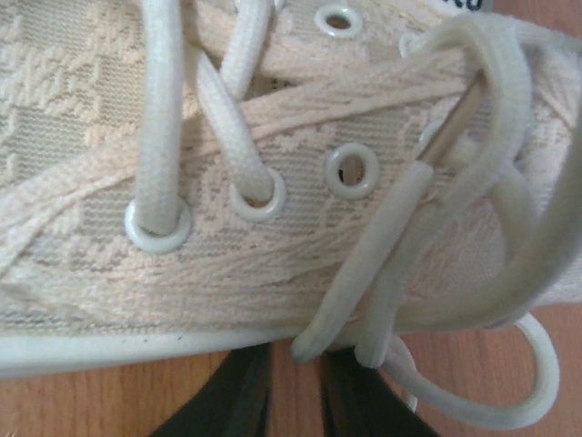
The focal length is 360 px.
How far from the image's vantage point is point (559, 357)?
170mm

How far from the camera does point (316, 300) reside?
60 mm

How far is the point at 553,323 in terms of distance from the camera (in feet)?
0.56

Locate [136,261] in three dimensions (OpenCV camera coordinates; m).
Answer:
(-0.022, 0.006, 0.050)

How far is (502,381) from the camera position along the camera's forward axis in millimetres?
151

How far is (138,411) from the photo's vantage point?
0.09 metres

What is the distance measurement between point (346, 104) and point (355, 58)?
0.01 m

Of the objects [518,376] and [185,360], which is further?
[518,376]

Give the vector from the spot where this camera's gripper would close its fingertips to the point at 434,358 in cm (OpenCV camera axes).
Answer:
(5.4, 2.0, 4.1)

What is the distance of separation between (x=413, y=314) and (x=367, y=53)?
1.82 inches

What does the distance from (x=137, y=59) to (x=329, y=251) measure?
5.3 centimetres

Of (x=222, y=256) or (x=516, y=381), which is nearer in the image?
(x=222, y=256)

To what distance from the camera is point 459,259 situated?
0.06 metres

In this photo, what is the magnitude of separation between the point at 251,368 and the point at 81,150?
5.1cm

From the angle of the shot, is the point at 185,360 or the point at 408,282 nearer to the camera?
the point at 408,282

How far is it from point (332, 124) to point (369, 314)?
0.107 feet

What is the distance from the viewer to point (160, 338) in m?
0.05

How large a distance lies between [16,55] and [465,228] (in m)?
0.08

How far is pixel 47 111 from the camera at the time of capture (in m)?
0.06

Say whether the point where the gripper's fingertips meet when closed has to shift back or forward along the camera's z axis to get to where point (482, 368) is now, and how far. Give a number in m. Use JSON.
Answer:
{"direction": "forward", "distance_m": 0.052}

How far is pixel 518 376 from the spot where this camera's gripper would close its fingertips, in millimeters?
123

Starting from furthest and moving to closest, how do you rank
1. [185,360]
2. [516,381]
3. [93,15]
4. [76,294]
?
[516,381] → [185,360] → [93,15] → [76,294]

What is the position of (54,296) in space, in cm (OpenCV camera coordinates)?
(-3.1, 1.0, 4.7)

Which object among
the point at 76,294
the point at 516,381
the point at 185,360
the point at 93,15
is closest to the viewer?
the point at 76,294

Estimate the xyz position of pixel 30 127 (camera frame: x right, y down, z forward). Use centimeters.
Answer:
(-4.5, -1.6, 6.1)

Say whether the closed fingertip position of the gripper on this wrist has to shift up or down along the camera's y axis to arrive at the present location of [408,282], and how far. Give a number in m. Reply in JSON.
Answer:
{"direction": "up", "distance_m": 0.023}

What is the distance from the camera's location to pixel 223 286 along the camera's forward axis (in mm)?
55
